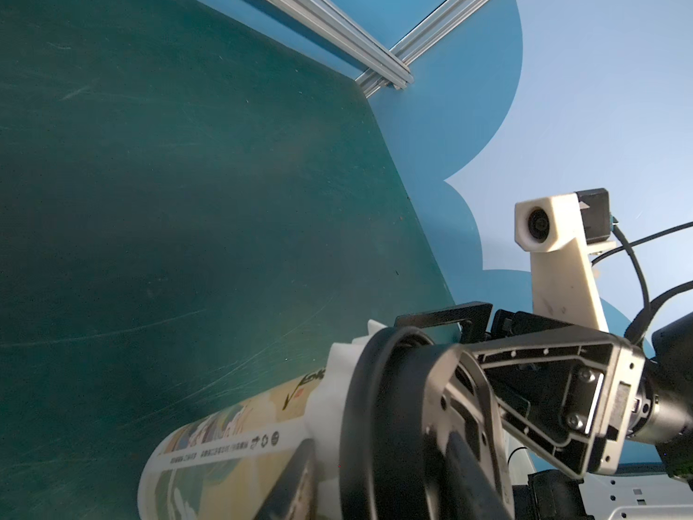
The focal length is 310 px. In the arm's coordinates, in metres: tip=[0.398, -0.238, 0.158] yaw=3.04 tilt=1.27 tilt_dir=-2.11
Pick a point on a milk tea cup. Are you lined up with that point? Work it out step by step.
Milk tea cup: at (228, 445)
Spot straight below the gripper: (382, 432)
Gap right in the image ~ -0.009 m
Gap up in the image ~ -0.001 m
Image right, in the arm's axes = (cos(yaw), sin(yaw)) = (cos(3.04), sin(3.04)) = (-0.995, 0.101)
Image up, in the arm's axes = (-sin(yaw), cos(yaw)) = (-0.101, -0.995)
Move = gap right * image right + gap up * image up = -0.009 * (-0.995, 0.101) + (-0.001) * (-0.101, -0.995) = (0.009, 0.000) m
Goal = tip + move = (0.398, -0.238) + (0.009, 0.000) = (0.407, -0.238) m
Length of the move = sqrt(0.009**2 + 0.000**2) = 0.009 m
Lined up (within 0.02 m)? 0.009 < 0.02, so yes
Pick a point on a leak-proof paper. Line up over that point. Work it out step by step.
Leak-proof paper: at (340, 362)
Spot straight below the gripper: (382, 432)
Gap right in the image ~ -0.010 m
Gap up in the image ~ 0.019 m
Image right, in the arm's axes = (cos(yaw), sin(yaw)) = (cos(3.04), sin(3.04)) = (-0.995, 0.101)
Image up, in the arm's axes = (-sin(yaw), cos(yaw)) = (-0.101, -0.995)
Move = gap right * image right + gap up * image up = -0.010 * (-0.995, 0.101) + 0.019 * (-0.101, -0.995) = (0.008, -0.020) m
Goal = tip + move = (0.398, -0.238) + (0.008, -0.020) = (0.406, -0.258) m
Length of the move = sqrt(0.008**2 + (-0.020)**2) = 0.022 m
Already lined up (within 0.02 m)? 0.022 >= 0.02, so no
